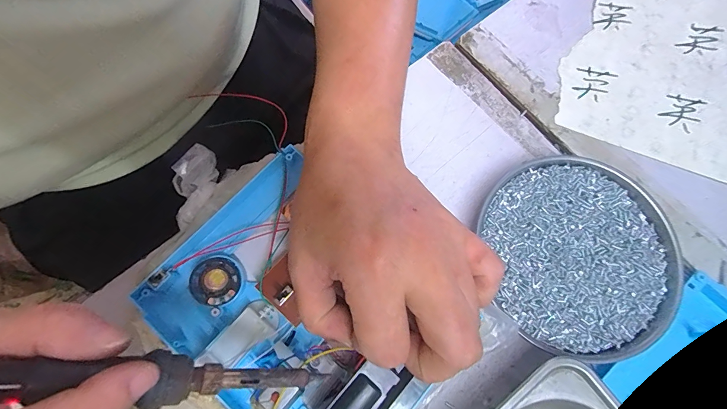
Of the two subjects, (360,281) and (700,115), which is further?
(700,115)

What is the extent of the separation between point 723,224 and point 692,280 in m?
0.058

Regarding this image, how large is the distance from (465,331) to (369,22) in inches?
6.99

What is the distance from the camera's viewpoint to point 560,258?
0.256 meters

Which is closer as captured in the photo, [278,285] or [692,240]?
[278,285]

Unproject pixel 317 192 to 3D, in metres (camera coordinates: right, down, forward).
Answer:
(-0.023, -0.006, 0.177)

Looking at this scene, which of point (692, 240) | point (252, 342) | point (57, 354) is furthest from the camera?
point (692, 240)

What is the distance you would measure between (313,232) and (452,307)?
2.80 inches

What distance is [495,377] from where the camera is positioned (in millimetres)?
242

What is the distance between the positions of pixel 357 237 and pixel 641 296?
0.216 m

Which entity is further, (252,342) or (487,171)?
(487,171)

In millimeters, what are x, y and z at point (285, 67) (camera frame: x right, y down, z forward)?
(-77, -134, 353)

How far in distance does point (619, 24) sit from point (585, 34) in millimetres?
32

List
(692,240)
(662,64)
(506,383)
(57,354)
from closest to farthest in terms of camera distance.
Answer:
(57,354) < (506,383) < (692,240) < (662,64)

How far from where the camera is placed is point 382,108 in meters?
0.207

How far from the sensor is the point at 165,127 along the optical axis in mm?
280

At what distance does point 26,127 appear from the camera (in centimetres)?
17.5

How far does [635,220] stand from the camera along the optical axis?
25.7 cm

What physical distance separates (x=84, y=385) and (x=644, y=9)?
17.91 inches

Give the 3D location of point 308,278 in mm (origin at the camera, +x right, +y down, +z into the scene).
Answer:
(-28, 38, 182)

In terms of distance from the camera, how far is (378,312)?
149mm

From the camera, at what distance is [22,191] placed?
0.688 feet

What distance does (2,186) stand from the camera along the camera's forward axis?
0.196m
